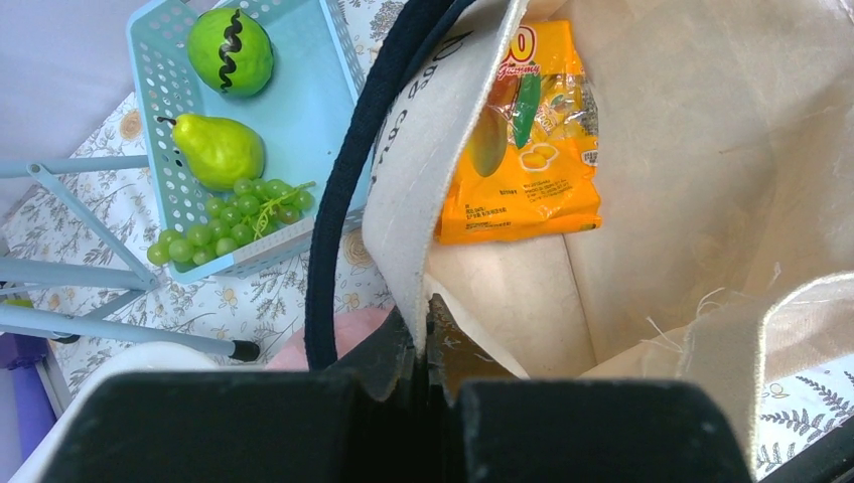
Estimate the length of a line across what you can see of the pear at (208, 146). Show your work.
Actual span ≈ 6.2 cm
Edges: (186, 161), (243, 124)
Apparent span = √((243 − 186)² + (161 − 124)²) = 68 px
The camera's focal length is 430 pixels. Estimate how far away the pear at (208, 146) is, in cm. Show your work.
Depth = focal length × actual span / apparent span = 430 × 6.2 / 68 = 39.2 cm
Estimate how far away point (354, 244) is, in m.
0.42
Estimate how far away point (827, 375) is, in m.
0.30
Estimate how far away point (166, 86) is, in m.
0.45
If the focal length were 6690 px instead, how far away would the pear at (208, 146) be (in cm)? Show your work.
Depth = focal length × actual span / apparent span = 6690 × 6.2 / 68 = 610.0 cm
